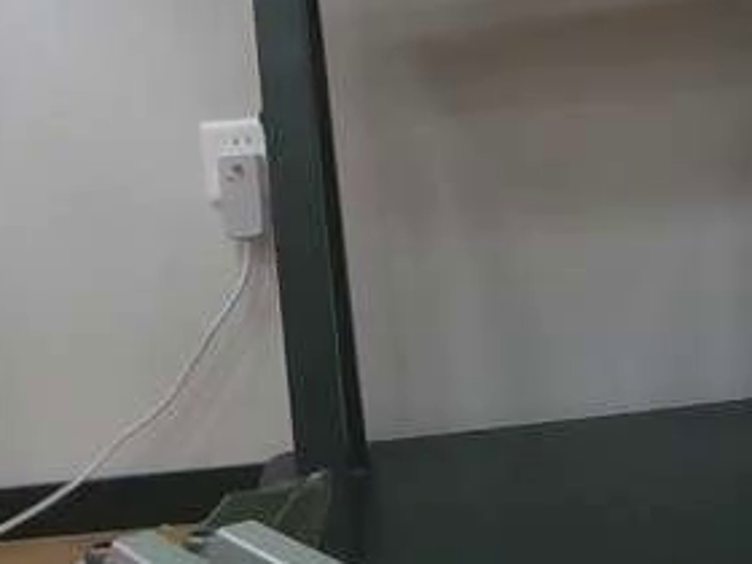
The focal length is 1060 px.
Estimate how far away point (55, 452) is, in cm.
114.1
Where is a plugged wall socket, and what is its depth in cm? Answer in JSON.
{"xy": [235, 151], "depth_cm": 109.1}
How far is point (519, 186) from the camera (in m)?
1.13
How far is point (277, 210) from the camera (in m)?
0.83
